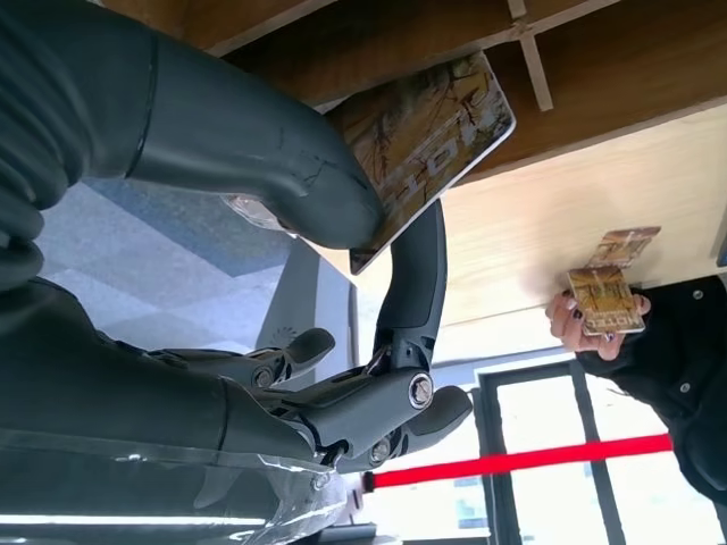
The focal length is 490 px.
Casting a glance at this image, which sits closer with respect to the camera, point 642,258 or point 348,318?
point 642,258

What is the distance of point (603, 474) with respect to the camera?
2954 mm

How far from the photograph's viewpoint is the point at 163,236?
5.887 feet

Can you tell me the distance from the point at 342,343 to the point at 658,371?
950 mm

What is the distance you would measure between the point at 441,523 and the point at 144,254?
2605 mm

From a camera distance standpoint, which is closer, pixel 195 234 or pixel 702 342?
pixel 702 342

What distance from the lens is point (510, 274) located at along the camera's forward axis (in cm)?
52.5

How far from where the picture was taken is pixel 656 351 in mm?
660

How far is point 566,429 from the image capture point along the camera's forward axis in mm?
3190

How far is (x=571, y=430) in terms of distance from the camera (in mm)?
3178

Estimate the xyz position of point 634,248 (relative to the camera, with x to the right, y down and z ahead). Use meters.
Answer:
(0.272, -0.025, 0.481)

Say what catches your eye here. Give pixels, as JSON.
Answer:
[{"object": "patterned room key card", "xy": [434, 125]}]

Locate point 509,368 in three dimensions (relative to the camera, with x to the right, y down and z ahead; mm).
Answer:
(1026, 674, 3389)

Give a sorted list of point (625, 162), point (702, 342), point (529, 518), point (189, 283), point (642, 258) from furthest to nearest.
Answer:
point (529, 518) → point (189, 283) → point (702, 342) → point (642, 258) → point (625, 162)

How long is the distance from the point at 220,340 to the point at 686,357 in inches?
97.44

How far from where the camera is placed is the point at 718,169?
0.375 m

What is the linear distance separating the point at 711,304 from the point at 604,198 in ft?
1.250

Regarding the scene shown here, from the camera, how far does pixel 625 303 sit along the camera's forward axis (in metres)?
0.489
